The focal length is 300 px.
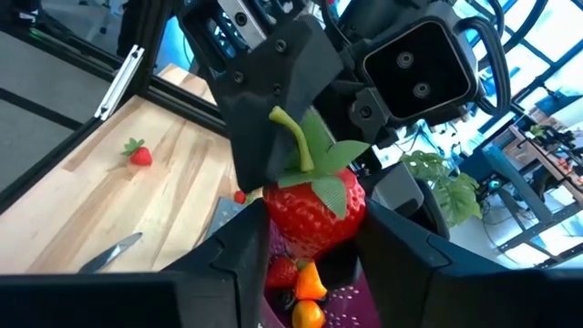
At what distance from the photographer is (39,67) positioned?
5.318ft

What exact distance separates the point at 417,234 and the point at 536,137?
4.141m

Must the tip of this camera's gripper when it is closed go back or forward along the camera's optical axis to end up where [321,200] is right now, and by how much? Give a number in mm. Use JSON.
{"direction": "back", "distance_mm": 22}

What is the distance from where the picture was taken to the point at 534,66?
3426 mm

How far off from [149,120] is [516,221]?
3491 mm

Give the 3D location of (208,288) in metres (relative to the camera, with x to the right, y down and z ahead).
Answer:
(-0.013, 0.020, 0.047)

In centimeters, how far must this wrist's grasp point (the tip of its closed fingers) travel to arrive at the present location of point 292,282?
21.3

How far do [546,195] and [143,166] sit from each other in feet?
11.917

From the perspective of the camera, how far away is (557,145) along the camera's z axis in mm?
3097

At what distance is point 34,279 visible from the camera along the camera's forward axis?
0.036 meters

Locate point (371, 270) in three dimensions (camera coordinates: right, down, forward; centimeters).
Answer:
(2.4, 3.2, 8.8)

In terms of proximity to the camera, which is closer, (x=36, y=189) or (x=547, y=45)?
(x=36, y=189)

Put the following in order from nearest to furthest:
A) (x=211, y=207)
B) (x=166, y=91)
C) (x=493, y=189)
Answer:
(x=211, y=207)
(x=166, y=91)
(x=493, y=189)

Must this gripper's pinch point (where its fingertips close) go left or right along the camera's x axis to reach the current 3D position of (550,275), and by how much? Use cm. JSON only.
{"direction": "right", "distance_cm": 2.1}

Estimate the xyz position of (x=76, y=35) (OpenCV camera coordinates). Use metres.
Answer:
(-0.447, -0.263, 0.614)

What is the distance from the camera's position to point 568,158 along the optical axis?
9.735 feet

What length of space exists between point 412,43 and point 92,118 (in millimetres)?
551

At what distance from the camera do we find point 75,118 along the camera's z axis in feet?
4.954

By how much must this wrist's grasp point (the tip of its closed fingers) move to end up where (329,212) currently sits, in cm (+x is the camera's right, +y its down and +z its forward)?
(0.1, -0.4, -2.2)

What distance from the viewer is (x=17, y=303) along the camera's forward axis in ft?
0.114

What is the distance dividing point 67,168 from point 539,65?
4513 mm

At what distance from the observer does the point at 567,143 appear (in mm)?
3042

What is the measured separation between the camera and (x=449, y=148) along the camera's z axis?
3740 millimetres

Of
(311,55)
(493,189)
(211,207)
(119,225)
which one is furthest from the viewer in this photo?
(493,189)

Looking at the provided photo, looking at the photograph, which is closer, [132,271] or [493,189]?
[132,271]

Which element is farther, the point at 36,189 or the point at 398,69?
the point at 36,189

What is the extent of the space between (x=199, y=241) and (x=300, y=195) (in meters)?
0.417
